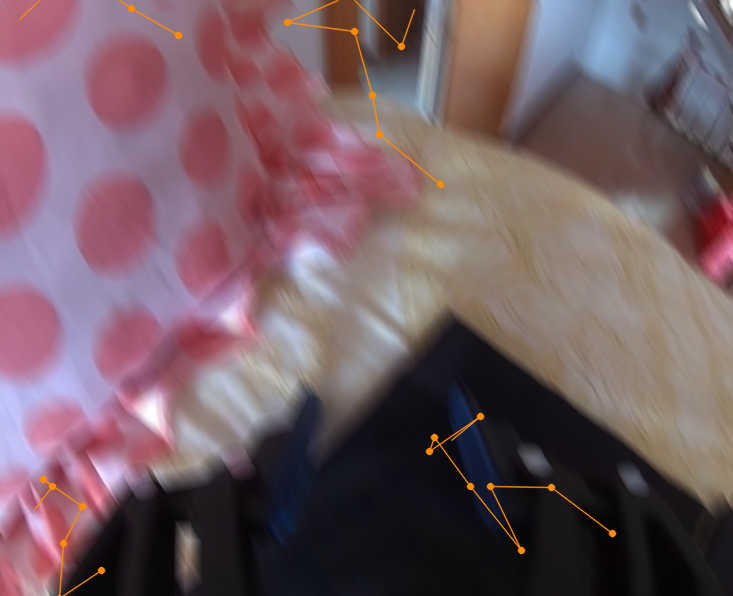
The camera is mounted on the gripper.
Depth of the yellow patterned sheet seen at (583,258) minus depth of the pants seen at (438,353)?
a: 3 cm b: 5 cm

a

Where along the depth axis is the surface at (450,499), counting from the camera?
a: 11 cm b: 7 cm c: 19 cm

a

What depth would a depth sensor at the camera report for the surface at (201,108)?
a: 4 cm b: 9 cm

b

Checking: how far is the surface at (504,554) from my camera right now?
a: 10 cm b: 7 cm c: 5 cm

a

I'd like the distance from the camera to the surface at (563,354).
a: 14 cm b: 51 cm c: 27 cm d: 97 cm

a

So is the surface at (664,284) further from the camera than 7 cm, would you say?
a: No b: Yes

b

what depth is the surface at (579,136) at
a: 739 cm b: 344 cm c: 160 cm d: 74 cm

c

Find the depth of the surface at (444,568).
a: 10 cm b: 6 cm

a

